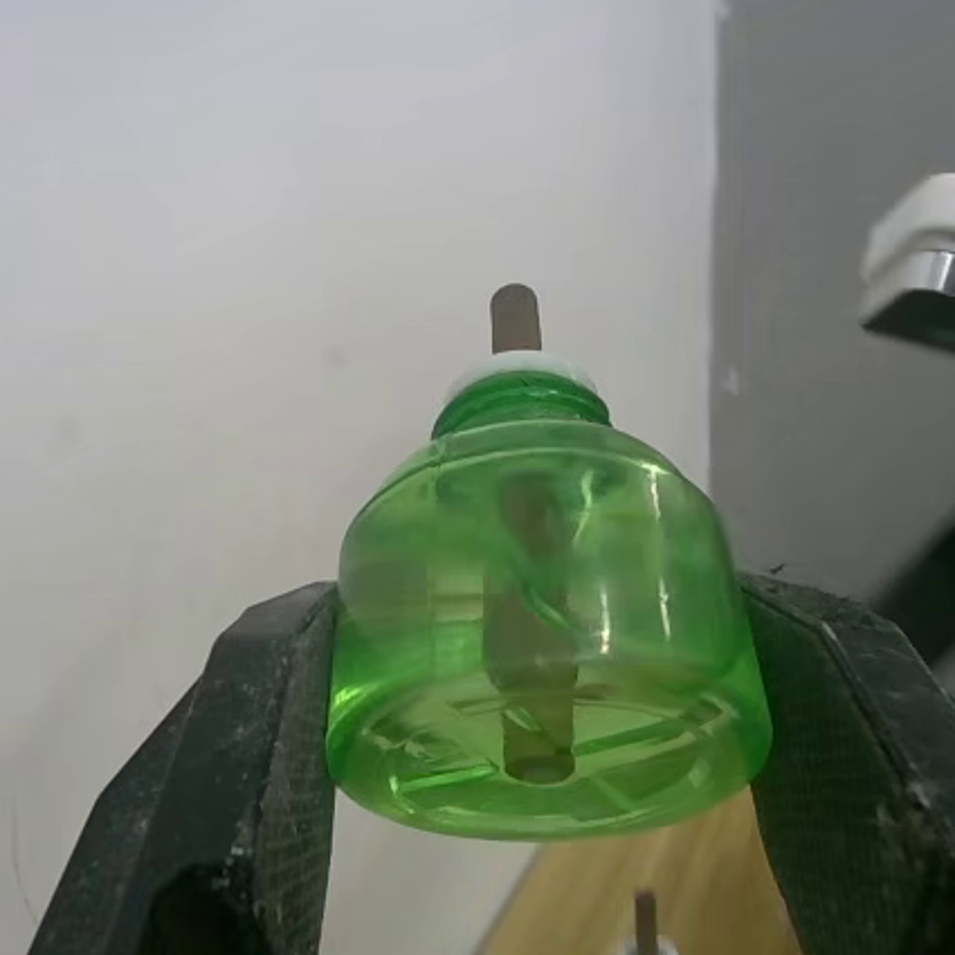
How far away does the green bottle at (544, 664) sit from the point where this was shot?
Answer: around 7.5 cm
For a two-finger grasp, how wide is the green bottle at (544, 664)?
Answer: around 4.2 cm
